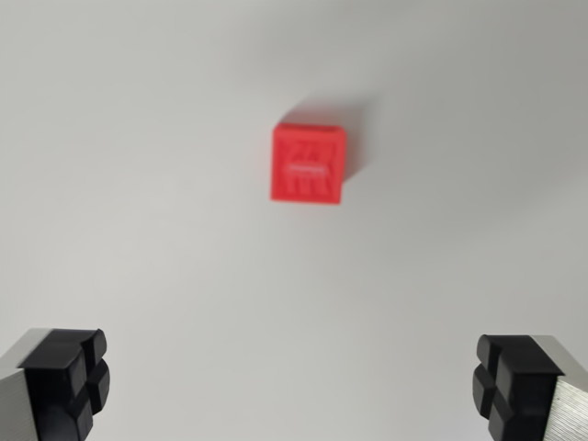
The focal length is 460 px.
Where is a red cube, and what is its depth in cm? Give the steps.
Location: (309, 152)
Endpoints: (273, 161), (343, 165)
Size in pixels = sqrt((343 - 273)**2 + (165 - 161)**2) = 70 px
Real size ~ 5.2 cm
Depth = focal length * real size / size in pixels = 460 * 5.2 / 70 = 34.2 cm
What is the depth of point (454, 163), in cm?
38.9
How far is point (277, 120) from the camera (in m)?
0.380
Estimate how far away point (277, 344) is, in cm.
44.2
